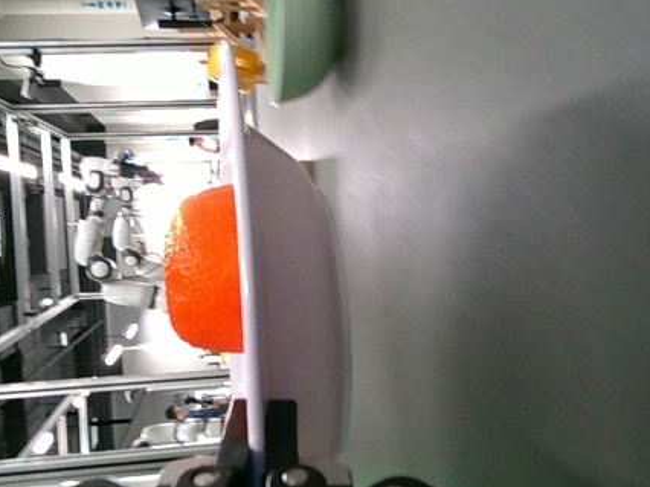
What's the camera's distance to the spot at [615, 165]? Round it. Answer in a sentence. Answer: The camera is separated from the spot at [615, 165] by 7 inches.
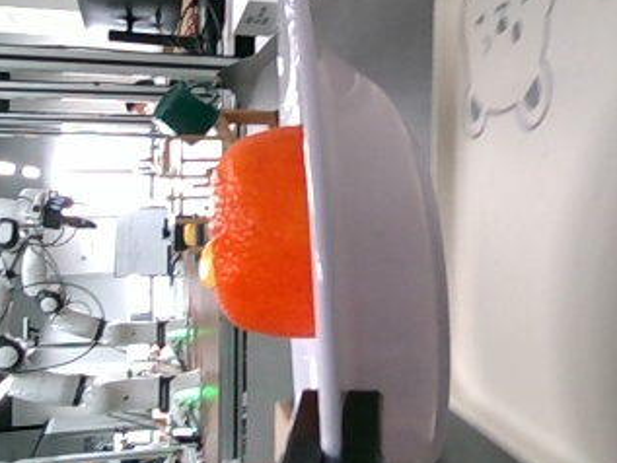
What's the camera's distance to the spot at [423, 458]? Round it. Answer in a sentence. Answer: The camera is separated from the spot at [423, 458] by 6 inches.
